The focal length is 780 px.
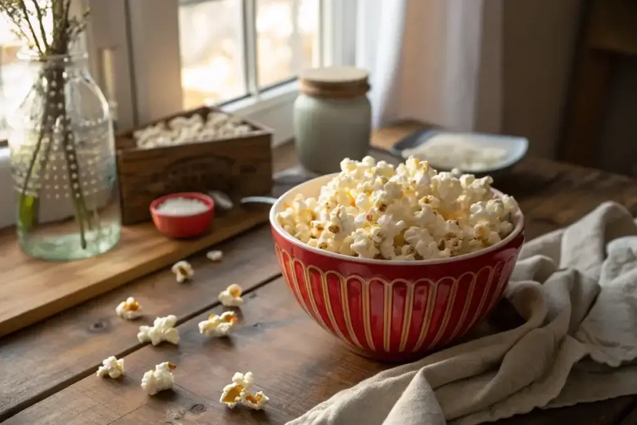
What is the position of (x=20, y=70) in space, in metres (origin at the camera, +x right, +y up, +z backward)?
(-0.46, 0.22, -1.21)

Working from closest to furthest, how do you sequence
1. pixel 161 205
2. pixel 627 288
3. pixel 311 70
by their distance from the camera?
pixel 627 288 < pixel 161 205 < pixel 311 70

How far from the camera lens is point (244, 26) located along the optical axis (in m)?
1.51

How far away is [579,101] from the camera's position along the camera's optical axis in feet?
7.06

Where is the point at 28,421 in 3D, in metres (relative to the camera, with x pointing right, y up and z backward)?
(-0.28, -0.20, -0.75)

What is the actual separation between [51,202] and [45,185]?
2 centimetres

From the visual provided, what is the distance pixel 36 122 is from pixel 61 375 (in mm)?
357

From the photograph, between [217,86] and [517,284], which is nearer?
[517,284]

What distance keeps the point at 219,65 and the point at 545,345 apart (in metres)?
0.92

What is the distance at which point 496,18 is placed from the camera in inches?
67.6

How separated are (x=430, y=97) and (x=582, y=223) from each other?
65 centimetres

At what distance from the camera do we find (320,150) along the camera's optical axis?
51.9 inches

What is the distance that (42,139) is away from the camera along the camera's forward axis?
101cm

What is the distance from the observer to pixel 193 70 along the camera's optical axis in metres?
1.48

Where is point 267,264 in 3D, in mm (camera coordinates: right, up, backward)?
(-70, -72, -1066)

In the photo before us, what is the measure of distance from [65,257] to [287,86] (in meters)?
0.72

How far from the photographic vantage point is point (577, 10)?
2.21 meters

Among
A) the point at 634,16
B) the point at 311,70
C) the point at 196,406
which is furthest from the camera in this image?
the point at 634,16

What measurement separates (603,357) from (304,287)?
1.05ft

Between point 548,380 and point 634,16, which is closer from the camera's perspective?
point 548,380

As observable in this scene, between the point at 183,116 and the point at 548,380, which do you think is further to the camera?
the point at 183,116

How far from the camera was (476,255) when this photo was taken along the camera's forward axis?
29.4 inches

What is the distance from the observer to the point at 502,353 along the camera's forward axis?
795mm
